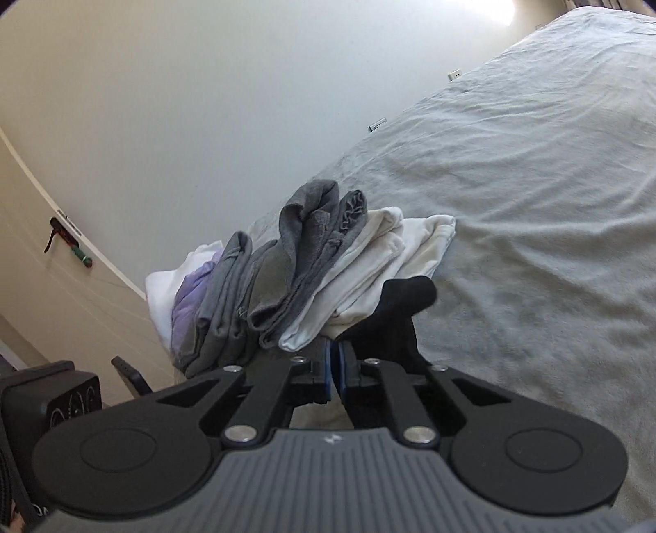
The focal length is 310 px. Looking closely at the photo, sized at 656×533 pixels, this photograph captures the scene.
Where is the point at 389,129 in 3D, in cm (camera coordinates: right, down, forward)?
(12.5, -30.4, 58.9)

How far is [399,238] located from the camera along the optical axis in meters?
0.279

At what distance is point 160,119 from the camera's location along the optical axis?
0.969 meters

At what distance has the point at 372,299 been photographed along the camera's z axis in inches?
10.51

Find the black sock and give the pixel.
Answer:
[393,315]

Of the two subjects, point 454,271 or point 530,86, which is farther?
point 530,86

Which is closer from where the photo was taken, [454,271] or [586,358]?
[586,358]

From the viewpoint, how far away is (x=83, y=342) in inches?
44.50

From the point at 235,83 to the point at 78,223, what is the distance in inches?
36.71

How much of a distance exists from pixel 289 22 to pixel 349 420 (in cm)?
134.1

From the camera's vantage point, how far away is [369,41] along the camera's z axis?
1032mm

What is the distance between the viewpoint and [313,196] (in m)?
0.292

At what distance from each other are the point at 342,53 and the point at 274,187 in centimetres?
66.3

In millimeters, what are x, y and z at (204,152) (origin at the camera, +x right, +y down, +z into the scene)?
(-505, -484, 1090)

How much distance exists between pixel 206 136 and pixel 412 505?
4.213 feet

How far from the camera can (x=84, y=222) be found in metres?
1.033

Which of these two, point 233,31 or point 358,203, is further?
point 233,31

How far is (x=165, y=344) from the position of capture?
16.73 inches
